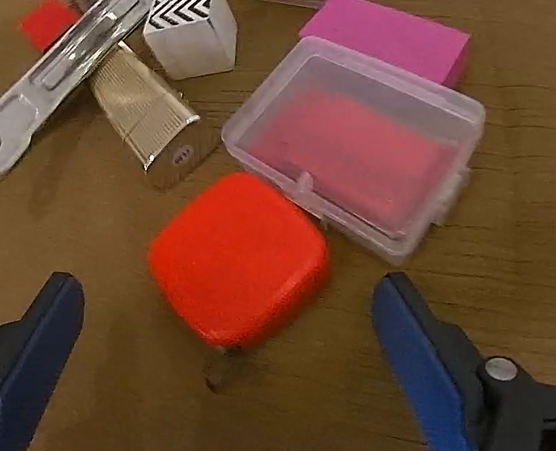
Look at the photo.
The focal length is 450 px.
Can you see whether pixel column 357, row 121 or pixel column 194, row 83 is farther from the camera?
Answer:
pixel column 194, row 83
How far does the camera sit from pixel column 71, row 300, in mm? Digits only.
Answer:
103
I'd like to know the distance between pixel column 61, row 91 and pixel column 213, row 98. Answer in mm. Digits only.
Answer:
61
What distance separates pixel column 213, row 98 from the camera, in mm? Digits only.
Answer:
173
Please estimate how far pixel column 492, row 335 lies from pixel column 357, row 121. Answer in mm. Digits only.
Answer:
76
